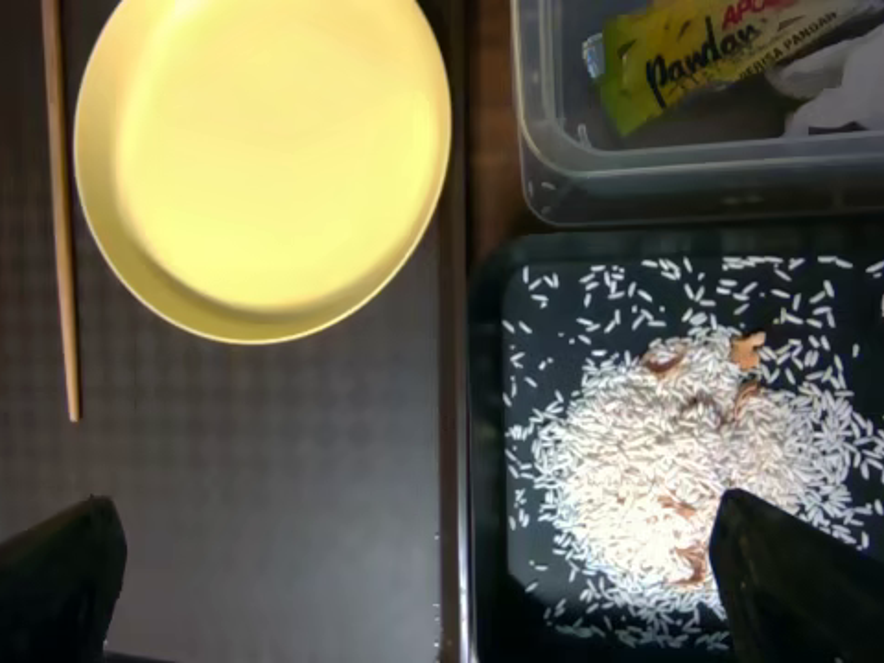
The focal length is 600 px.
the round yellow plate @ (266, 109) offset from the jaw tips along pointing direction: 0.231 m
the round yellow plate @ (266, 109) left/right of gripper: Left
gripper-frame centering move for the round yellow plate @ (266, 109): Left 0.068 m, then up 0.048 m
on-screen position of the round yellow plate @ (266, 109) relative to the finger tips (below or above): Above
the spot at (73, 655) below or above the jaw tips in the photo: Below
